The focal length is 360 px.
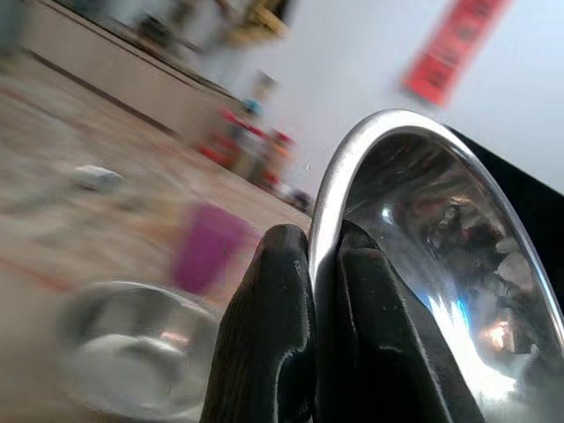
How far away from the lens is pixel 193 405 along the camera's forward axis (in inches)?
8.60

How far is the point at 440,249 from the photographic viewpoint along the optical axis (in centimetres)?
17.7

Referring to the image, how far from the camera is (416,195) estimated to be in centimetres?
16.4

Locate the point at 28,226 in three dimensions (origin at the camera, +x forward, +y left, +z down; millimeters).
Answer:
(336, 242, 12)

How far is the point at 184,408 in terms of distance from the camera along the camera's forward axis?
21.8cm

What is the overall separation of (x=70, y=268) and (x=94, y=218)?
109 mm

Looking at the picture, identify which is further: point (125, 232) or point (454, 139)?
point (125, 232)

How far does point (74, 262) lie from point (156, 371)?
0.139 meters

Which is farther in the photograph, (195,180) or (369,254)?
(195,180)

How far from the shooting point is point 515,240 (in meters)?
0.173

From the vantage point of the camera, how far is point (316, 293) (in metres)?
0.075

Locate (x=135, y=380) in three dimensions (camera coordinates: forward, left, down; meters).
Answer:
(0.241, 0.101, 0.112)

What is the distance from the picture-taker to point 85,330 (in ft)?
0.764

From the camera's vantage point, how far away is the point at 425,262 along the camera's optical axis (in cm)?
17.5

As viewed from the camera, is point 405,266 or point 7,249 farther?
point 7,249

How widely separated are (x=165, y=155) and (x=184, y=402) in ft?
2.149

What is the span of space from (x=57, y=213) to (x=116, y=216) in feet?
0.229

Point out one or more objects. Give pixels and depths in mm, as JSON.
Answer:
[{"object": "plate", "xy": [422, 229], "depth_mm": 172}, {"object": "round metal dish", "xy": [132, 360], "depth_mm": 253}]
